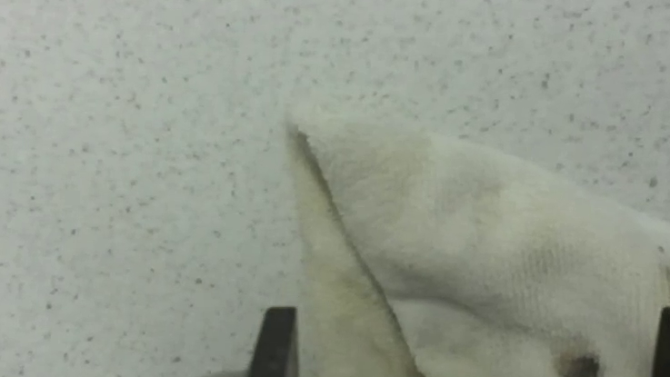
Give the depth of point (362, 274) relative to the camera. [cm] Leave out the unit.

22.0

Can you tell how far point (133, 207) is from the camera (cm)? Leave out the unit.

25.2

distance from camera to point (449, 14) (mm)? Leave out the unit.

225

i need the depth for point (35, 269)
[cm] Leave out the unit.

26.3

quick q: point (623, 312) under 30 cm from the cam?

yes

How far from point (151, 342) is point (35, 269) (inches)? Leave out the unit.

2.1

